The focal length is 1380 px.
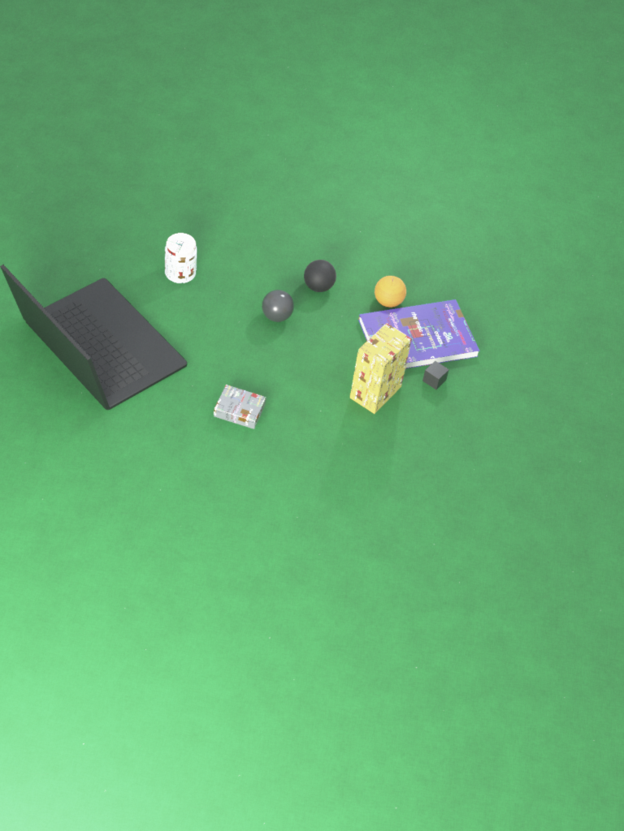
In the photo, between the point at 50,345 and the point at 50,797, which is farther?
the point at 50,345

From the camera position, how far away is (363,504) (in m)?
2.810

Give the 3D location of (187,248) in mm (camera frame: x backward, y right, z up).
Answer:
(-3073, -277, 371)

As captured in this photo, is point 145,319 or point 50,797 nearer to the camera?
point 50,797

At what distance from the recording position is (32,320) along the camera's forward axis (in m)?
2.937

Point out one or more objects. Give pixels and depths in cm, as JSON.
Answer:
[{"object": "jar", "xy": [180, 258], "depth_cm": 307.6}, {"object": "ball", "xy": [278, 305], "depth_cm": 304.0}]

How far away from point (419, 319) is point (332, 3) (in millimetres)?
1198

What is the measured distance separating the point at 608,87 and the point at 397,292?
3.469 ft

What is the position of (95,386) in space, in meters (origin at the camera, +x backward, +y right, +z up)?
(-2.830, -0.443, 0.059)

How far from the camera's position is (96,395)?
288.5cm

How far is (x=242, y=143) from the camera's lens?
3453 mm

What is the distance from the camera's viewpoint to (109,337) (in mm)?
3006

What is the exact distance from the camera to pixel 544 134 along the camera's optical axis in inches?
140.97

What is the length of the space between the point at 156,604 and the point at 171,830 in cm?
44.2

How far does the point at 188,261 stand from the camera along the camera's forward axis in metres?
3.088

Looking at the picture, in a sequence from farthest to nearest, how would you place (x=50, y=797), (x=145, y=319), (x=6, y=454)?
1. (x=145, y=319)
2. (x=6, y=454)
3. (x=50, y=797)

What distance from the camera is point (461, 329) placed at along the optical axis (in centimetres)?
310.3

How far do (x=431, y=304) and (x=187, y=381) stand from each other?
0.596m
